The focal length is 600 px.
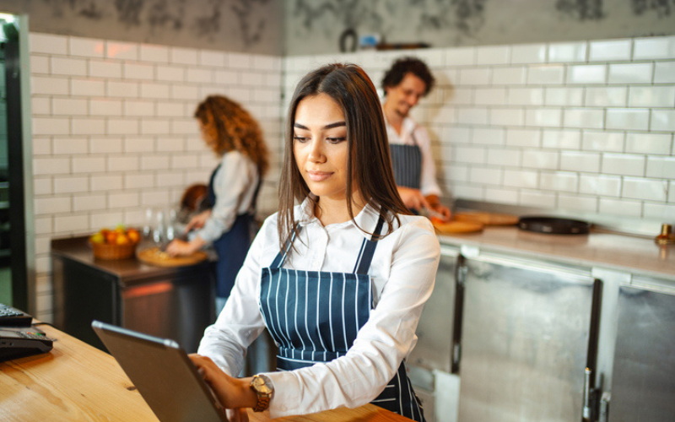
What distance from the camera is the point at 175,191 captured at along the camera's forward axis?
4098mm

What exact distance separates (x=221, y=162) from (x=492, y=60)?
1.75 meters

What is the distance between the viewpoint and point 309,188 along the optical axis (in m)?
1.64

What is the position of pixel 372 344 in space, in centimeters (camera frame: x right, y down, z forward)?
(8, 30, 134)

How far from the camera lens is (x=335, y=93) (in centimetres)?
145

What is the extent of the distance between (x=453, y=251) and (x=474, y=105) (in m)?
1.11

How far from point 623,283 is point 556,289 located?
289 mm

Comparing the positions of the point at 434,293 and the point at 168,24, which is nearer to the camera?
the point at 434,293

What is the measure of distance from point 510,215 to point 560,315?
1.04 meters

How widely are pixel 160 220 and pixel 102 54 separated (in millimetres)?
1058

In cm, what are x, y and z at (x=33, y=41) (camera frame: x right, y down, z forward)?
(-167, -93, 330)

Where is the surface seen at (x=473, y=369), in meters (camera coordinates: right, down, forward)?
(0.70, 0.82, 3.10)

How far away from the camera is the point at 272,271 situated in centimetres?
163

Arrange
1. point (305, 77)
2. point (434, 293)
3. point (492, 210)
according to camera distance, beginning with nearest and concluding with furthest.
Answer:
point (305, 77) → point (434, 293) → point (492, 210)

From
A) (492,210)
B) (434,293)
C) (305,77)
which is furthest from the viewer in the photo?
(492,210)

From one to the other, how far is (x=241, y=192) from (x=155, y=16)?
1.36m

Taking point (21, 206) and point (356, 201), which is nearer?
point (356, 201)

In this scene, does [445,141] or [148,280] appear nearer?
[148,280]

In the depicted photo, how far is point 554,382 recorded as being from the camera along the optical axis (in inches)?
111

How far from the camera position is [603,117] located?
10.9 feet

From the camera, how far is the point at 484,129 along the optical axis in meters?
3.77

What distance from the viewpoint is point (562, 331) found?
9.10 ft

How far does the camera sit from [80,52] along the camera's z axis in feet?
11.5
